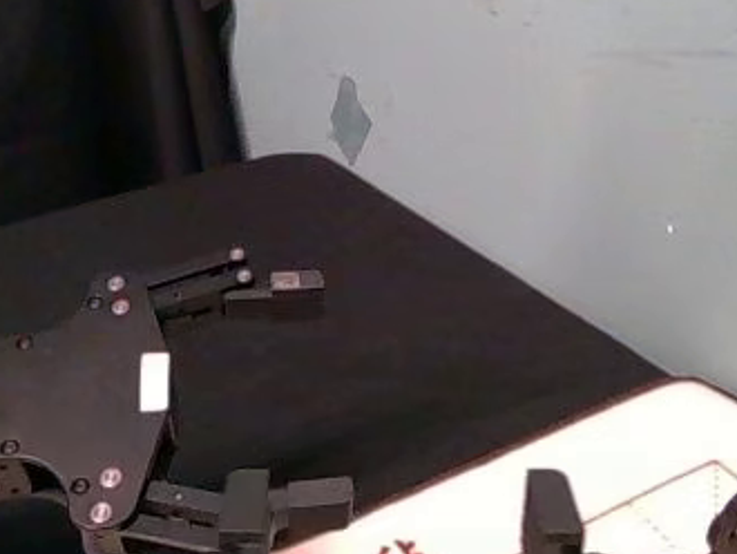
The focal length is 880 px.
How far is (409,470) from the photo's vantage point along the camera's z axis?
0.411 metres

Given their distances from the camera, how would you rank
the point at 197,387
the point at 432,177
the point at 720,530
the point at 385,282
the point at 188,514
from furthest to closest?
the point at 432,177 → the point at 385,282 → the point at 197,387 → the point at 720,530 → the point at 188,514

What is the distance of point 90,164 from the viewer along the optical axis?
3.003ft

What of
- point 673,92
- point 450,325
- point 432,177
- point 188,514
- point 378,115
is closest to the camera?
point 188,514

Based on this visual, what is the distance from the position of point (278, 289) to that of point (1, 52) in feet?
2.160

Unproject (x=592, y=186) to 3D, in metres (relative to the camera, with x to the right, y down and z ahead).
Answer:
(0.123, -0.050, 0.480)

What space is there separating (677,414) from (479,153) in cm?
21.6

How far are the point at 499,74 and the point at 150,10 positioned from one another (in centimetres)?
44.2

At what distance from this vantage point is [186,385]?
1.583 ft

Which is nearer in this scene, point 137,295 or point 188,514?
point 188,514

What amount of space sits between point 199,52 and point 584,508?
0.638m

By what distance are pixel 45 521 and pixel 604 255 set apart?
31.5 cm

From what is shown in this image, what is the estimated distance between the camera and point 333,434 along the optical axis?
0.437 m

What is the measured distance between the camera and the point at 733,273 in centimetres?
41.4

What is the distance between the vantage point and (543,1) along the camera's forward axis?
0.468 meters

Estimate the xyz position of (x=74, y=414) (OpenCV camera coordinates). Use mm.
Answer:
(-85, 40, 256)

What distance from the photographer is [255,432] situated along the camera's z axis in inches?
17.45

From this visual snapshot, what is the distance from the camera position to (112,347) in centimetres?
27.0

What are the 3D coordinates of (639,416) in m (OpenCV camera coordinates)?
(0.130, 0.067, 0.428)

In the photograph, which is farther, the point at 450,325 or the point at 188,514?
the point at 450,325

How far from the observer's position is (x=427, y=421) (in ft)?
1.445

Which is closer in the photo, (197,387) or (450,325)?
(197,387)

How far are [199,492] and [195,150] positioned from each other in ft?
2.308
